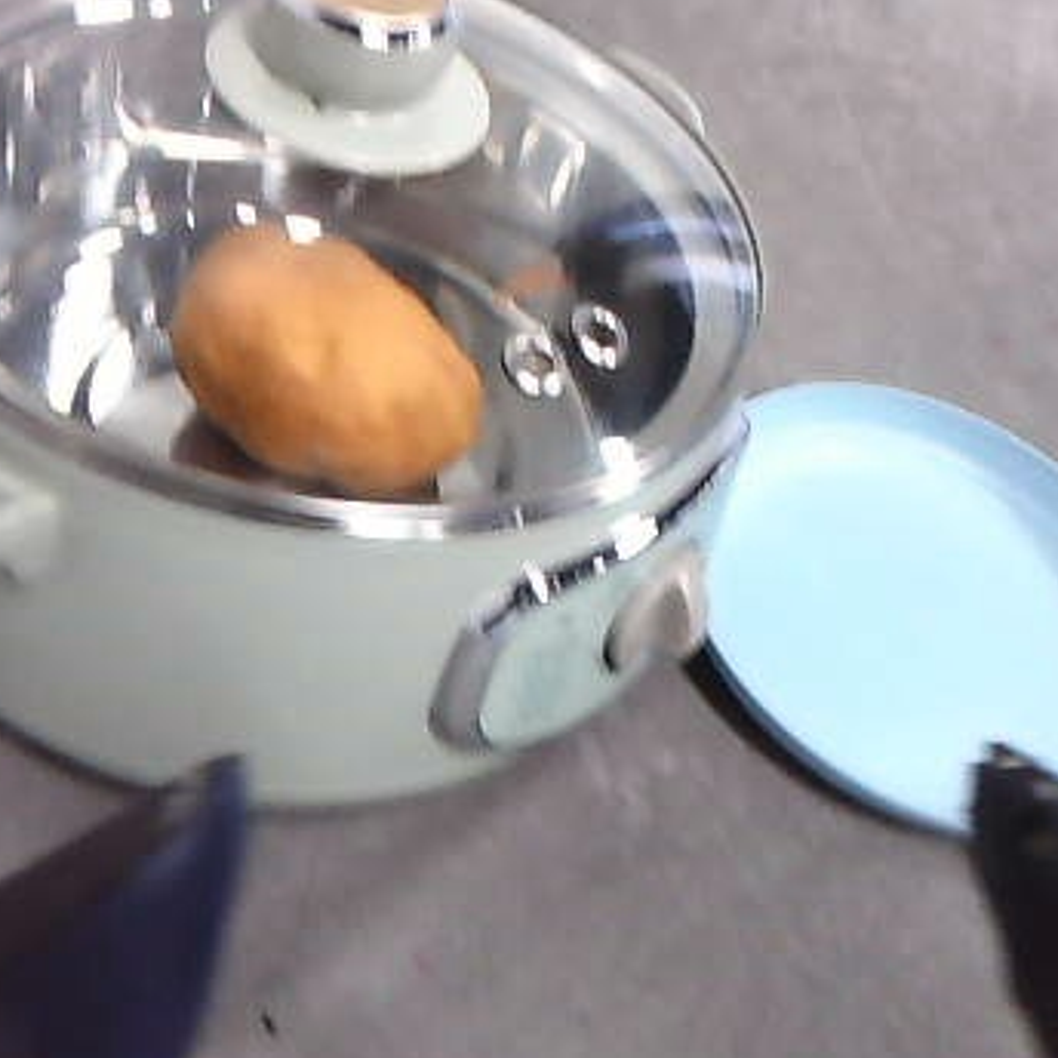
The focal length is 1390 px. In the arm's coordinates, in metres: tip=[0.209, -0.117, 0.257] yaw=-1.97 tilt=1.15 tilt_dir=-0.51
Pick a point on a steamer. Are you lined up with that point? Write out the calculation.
Steamer: pixel (222, 604)
Spot straight below the gripper: below the image
Offset right in the image ~ -0.054 m
Offset up in the image ~ 0.133 m
Image right, in the arm's axes = (cos(yaw), sin(yaw)) = (cos(-1.97), sin(-1.97)) = (-0.389, -0.921)
Image up, in the arm's axes = (-sin(yaw), cos(yaw)) = (0.921, -0.389)
Move = offset right * image right + offset up * image up = -0.054 * (-0.389, -0.921) + 0.133 * (0.921, -0.389) = (0.143, -0.002) m
Target = tip + move = (0.209, -0.117) + (0.143, -0.002) = (0.352, -0.119) m
Length of the move = sqrt(0.143**2 + (-0.002)**2) = 0.143 m
Lined up (within 0.02 m)? 0.143 >= 0.02, so no
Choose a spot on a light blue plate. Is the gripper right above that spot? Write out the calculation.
Light blue plate: pixel (945, 592)
Spot straight below the gripper: below the image
Offset right in the image ~ 0.192 m
Offset up in the image ~ 0.274 m
Image right, in the arm's axes = (cos(yaw), sin(yaw)) = (cos(-1.97), sin(-1.97)) = (-0.389, -0.921)
Image up, in the arm's axes = (-sin(yaw), cos(yaw)) = (0.921, -0.389)
Move = offset right * image right + offset up * image up = 0.192 * (-0.389, -0.921) + 0.274 * (0.921, -0.389) = (0.178, -0.283) m
Target = tip + move = (0.209, -0.117) + (0.178, -0.283) = (0.387, -0.400) m
Length of the move = sqrt(0.178**2 + (-0.283)**2) = 0.334 m
Lined up (within 0.02 m)? 0.334 >= 0.02, so no
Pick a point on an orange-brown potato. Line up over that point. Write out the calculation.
Orange-brown potato: pixel (318, 358)
Spot straight below the gripper: below the image
Offset right in the image ~ -0.047 m
Offset up in the image ~ 0.221 m
Image right, in the arm's axes = (cos(yaw), sin(yaw)) = (cos(-1.97), sin(-1.97)) = (-0.389, -0.921)
Image up, in the arm's axes = (-sin(yaw), cos(yaw)) = (0.921, -0.389)
Move = offset right * image right + offset up * image up = -0.047 * (-0.389, -0.921) + 0.221 * (0.921, -0.389) = (0.222, -0.043) m
Target = tip + move = (0.209, -0.117) + (0.222, -0.043) = (0.431, -0.160) m
Length of the move = sqrt(0.222**2 + (-0.043)**2) = 0.226 m
Lined up to begin with (within 0.02 m)? 0.226 >= 0.02, so no
